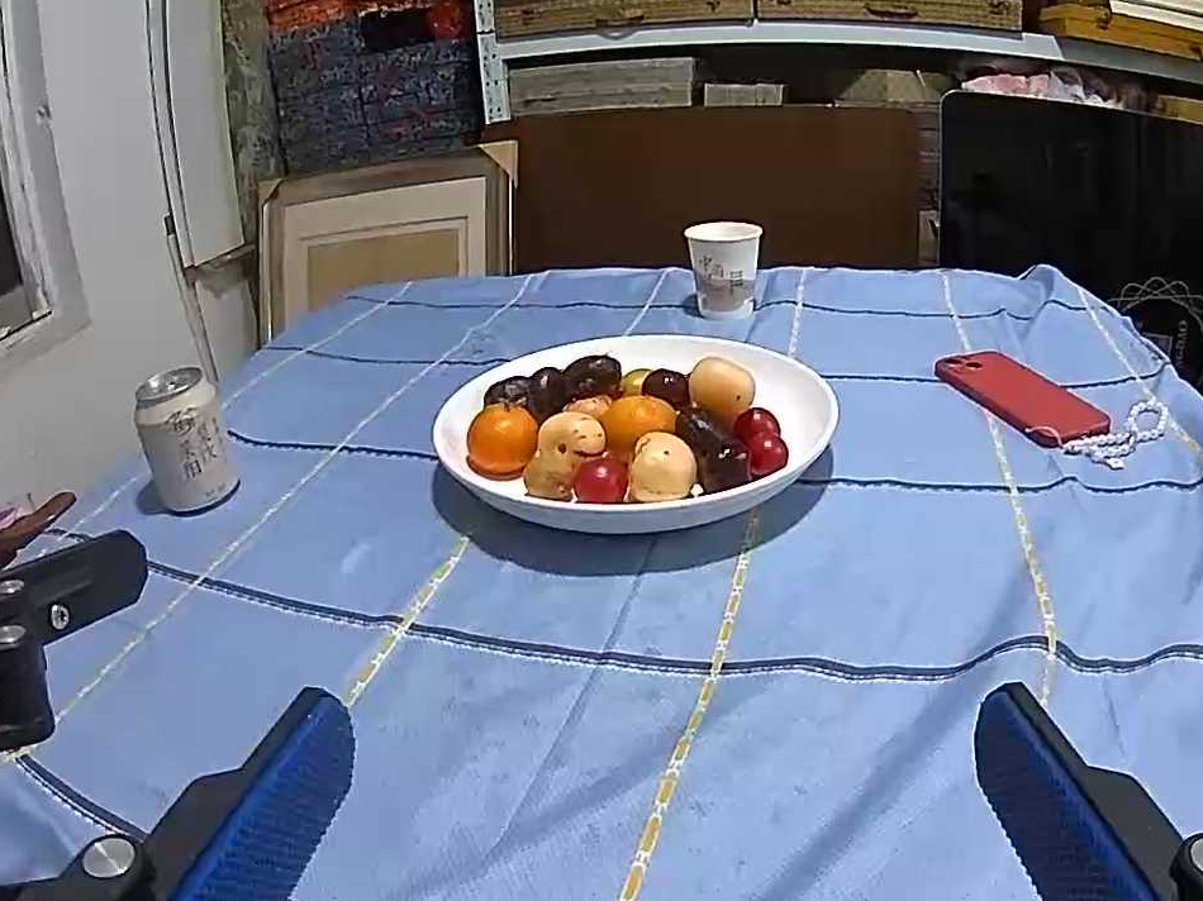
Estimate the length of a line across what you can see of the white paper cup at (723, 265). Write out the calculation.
Actual span ≈ 9.1 cm
Opposite edges: (723, 222), (723, 316)
Span in the image = 316 − 222 = 94 px
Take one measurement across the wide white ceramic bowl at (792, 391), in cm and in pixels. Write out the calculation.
Actual span ≈ 24.9 cm
Opposite edges: (435, 447), (836, 421)
Span in the image = √((836 − 435)² + (447 − 421)²) = 402 px
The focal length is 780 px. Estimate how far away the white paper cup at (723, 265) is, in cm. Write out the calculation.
Depth = focal length × actual span ÷ span in the image = 780 × 9.1 ÷ 94 = 75.5 cm
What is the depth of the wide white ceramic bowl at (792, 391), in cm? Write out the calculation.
Depth = focal length × actual span ÷ span in the image = 780 × 24.9 ÷ 402 = 48.3 cm
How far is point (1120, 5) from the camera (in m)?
1.117
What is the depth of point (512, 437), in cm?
46.6
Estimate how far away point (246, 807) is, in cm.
7.8
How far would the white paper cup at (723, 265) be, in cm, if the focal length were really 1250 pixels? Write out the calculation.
Depth = focal length × actual span ÷ span in the image = 1250 × 9.1 ÷ 94 = 121.0 cm
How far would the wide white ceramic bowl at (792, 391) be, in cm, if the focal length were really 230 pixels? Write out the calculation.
Depth = focal length × actual span ÷ span in the image = 230 × 24.9 ÷ 402 = 14.2 cm
